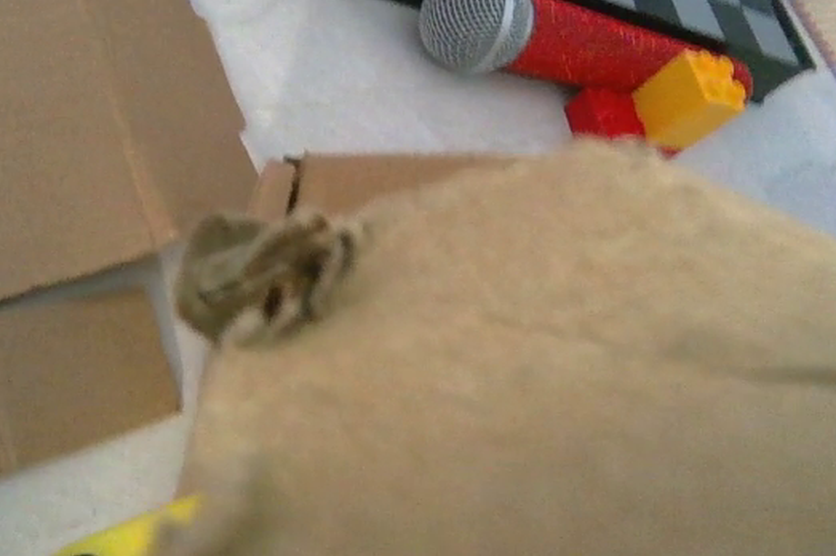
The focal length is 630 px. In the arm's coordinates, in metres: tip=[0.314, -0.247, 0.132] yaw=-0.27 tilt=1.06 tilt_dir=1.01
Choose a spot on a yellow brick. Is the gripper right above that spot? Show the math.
Yellow brick: pixel (691, 96)
Spot straight below the gripper: (193, 552)
Offset right in the image ≈ 0.207 m
Offset up in the image ≈ 0.211 m
Image right, in the arm's axes = (cos(yaw), sin(yaw)) = (cos(-0.27), sin(-0.27)) = (0.964, -0.267)
Image up, in the arm's axes = (-sin(yaw), cos(yaw)) = (0.267, 0.964)
Move = offset right × image right + offset up × image up = 0.207 × (0.964, -0.267) + 0.211 × (0.267, 0.964) = (0.256, 0.148) m
Target = tip + move = (0.314, -0.247) + (0.256, 0.148) = (0.570, -0.099) m
Length of the move = √(0.256² + 0.148²) = 0.296 m
Lined up (within 0.02 m)? 0.296 ≥ 0.02, so no
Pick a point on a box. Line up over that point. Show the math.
Box: pixel (87, 144)
Spot straight below the gripper: (193, 552)
Offset right in the image ≈ -0.054 m
Offset up in the image ≈ 0.114 m
Image right, in the arm's axes = (cos(yaw), sin(yaw)) = (cos(-0.27), sin(-0.27)) = (0.964, -0.267)
Image up, in the arm's axes = (-sin(yaw), cos(yaw)) = (0.267, 0.964)
Move = offset right × image right + offset up × image up = -0.054 × (0.964, -0.267) + 0.114 × (0.267, 0.964) = (-0.022, 0.124) m
Target = tip + move = (0.314, -0.247) + (-0.022, 0.124) = (0.292, -0.123) m
Length of the move = √((-0.022)² + 0.124²) = 0.126 m
Lined up to begin with (within 0.02 m)? 0.126 ≥ 0.02, so no
